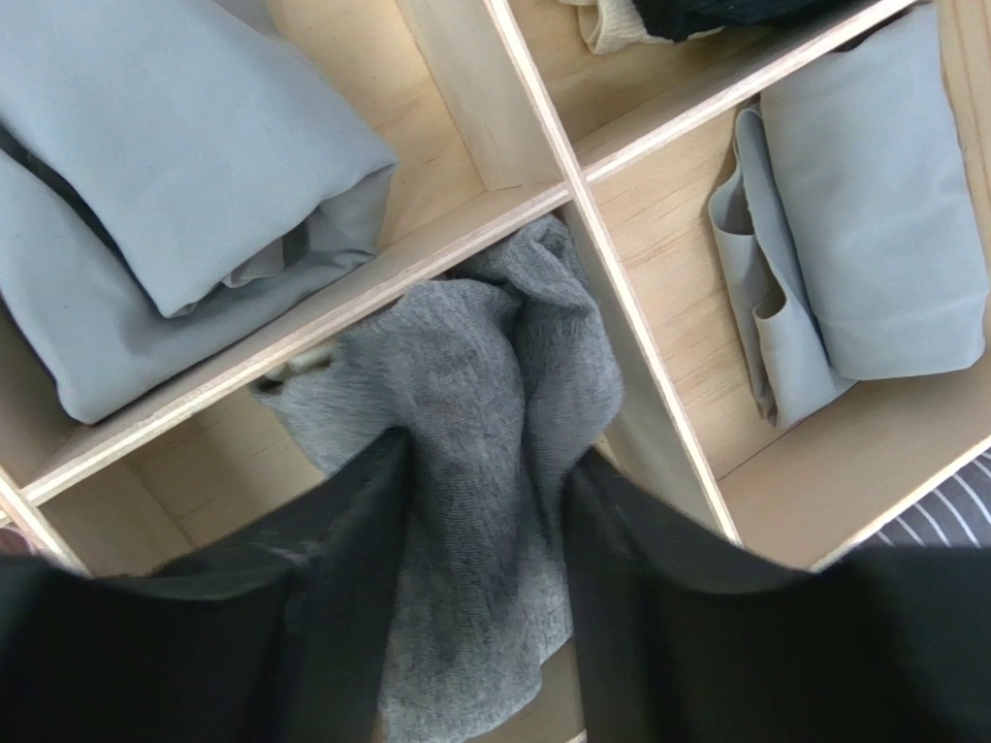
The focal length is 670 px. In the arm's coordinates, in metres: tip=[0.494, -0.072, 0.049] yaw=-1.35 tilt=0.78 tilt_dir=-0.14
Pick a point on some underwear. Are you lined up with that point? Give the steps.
Underwear: pixel (492, 372)
Where the gripper would land if lowered vertically: (474, 445)
Gap right in the image ≈ -0.005 m (measured in the arm's xy plane; from this camera angle, the point appears right of the landing spot)
Gap up in the image ≈ 0.021 m
Image right, in the arm's axes = (cos(yaw), sin(yaw)) = (cos(-1.35), sin(-1.35)) = (0.219, -0.976)
Image up, in the arm's axes = (-sin(yaw), cos(yaw)) = (0.976, 0.219)
Move = gap right · image right + gap up · image up = -0.005 · (0.219, -0.976) + 0.021 · (0.976, 0.219) = (0.019, 0.009) m
Target = tip + move = (0.494, -0.072) + (0.019, 0.009) = (0.513, -0.063) m
Length of the move = √(0.019² + 0.009²) = 0.021 m
Lined up (within 0.02 m)? 0.021 ≥ 0.02, so no
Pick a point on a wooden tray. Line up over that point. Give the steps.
Wooden tray: pixel (531, 147)
Where the gripper would land if lowered vertically: (474, 445)
Gap right in the image ≈ 0.007 m
Gap up in the image ≈ 0.062 m
Image right, in the arm's axes = (cos(yaw), sin(yaw)) = (cos(-1.35), sin(-1.35)) = (0.219, -0.976)
Image up, in the arm's axes = (-sin(yaw), cos(yaw)) = (0.976, 0.219)
Move = gap right · image right + gap up · image up = 0.007 · (0.219, -0.976) + 0.062 · (0.976, 0.219) = (0.062, 0.007) m
Target = tip + move = (0.494, -0.072) + (0.062, 0.007) = (0.556, -0.065) m
Length of the move = √(0.062² + 0.007²) = 0.062 m
Lined up before the move (within 0.02 m)? 0.062 ≥ 0.02, so no
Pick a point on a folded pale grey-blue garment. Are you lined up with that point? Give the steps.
Folded pale grey-blue garment: pixel (136, 171)
Where the gripper would land if lowered vertically: (474, 445)
Gap right in the image ≈ -0.063 m
Gap up in the image ≈ 0.057 m
Image right, in the arm's axes = (cos(yaw), sin(yaw)) = (cos(-1.35), sin(-1.35)) = (0.219, -0.976)
Image up, in the arm's axes = (-sin(yaw), cos(yaw)) = (0.976, 0.219)
Move = gap right · image right + gap up · image up = -0.063 · (0.219, -0.976) + 0.057 · (0.976, 0.219) = (0.042, 0.074) m
Target = tip + move = (0.494, -0.072) + (0.042, 0.074) = (0.536, 0.002) m
Length of the move = √(0.042² + 0.074²) = 0.085 m
Lined up (within 0.02 m)? 0.085 ≥ 0.02, so no
